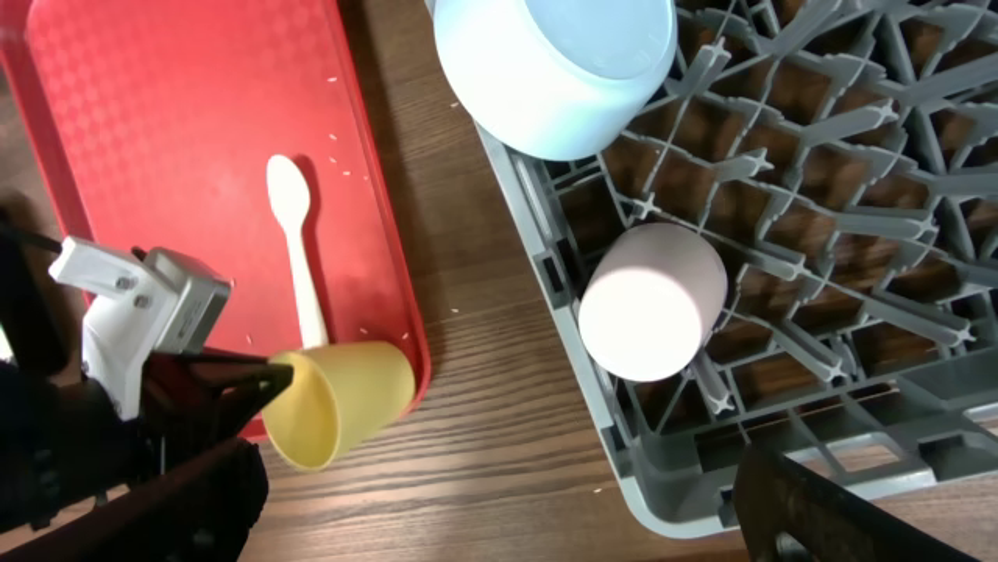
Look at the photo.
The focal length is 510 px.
Estimate how much forward motion is left before the fingertips come level with the yellow cup. Answer in cm. Return JSON. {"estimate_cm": 17.2}
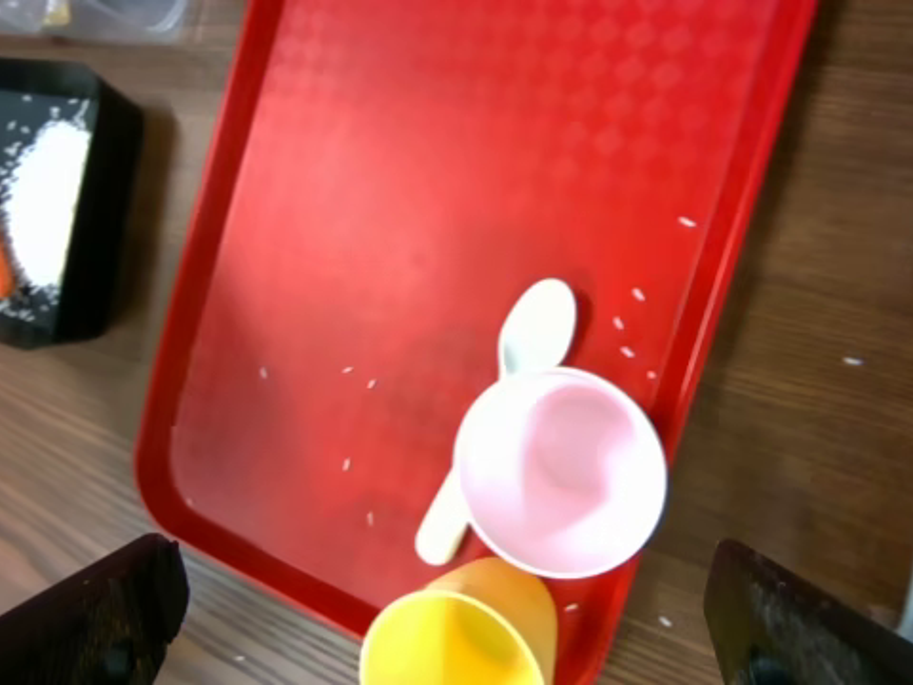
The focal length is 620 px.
Estimate how much forward motion is left before the fingertips come level with the yellow cup located at <465, 634>. Answer in cm. Return JSON. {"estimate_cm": 15.2}
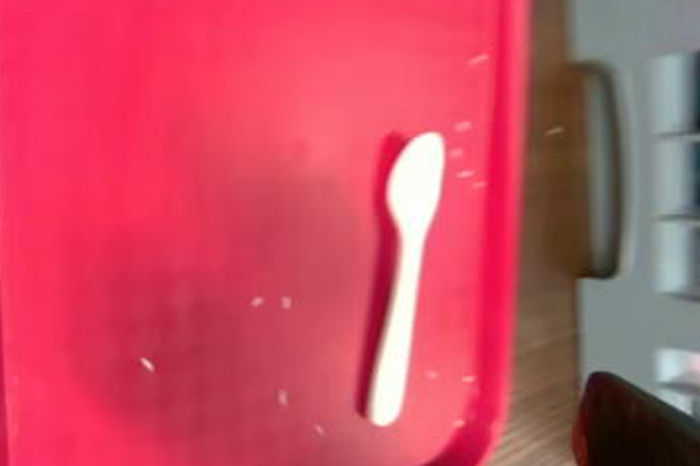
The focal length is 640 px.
Estimate how much forward motion is left before the fingertips come level with the spoon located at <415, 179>. Answer in cm. Return JSON. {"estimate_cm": 23.0}
